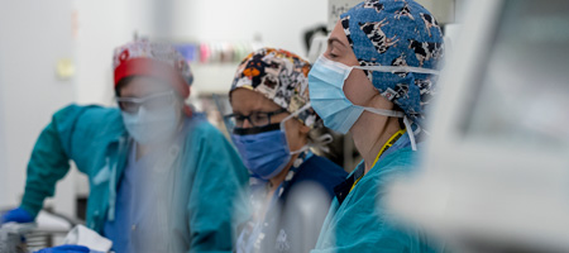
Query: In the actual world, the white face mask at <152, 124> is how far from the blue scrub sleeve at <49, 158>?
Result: Measured in 3D, the distance from the white face mask at <152, 124> to the blue scrub sleeve at <49, 158> is 0.45m.
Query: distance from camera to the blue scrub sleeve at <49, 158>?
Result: Seen from the camera, the blue scrub sleeve at <49, 158> lies at a depth of 2.50m.
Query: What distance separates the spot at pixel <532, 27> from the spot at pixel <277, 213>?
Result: The spot at pixel <277, 213> lies at a distance from the spot at pixel <532, 27> of about 0.95m.
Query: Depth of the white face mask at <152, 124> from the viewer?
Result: The camera is separated from the white face mask at <152, 124> by 2.19m.
